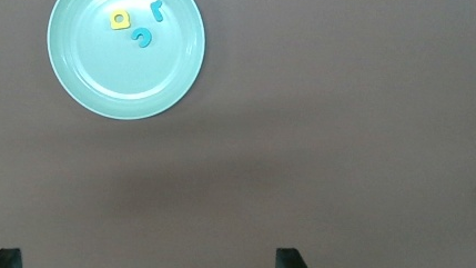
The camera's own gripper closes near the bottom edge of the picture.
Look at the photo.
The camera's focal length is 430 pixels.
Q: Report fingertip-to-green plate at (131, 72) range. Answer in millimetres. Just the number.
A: 407
